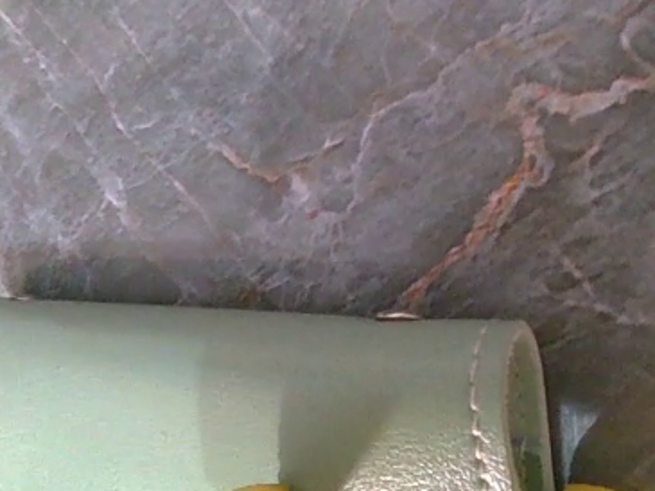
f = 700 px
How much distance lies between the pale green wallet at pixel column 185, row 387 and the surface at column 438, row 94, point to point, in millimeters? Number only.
55
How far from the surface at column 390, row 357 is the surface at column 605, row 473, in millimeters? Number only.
32
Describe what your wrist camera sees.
A pale green, leather-like item with a rounded fold and a stitched edge lies across the lower part of the view. Behind it is a grey, marble-like surface with pale and rusty orange veins. Small bits of yellow show at the bottom edge, probably the tips of the gripper.
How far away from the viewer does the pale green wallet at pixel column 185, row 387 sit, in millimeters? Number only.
103
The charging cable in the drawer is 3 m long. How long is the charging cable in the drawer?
3 m long.
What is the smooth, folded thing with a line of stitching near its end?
It looks like a leather-like wallet or case.
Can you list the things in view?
There's a pale green leather-like wallet or case, a veined grey marble-like surface, and small yellow tips at the bottom edge.
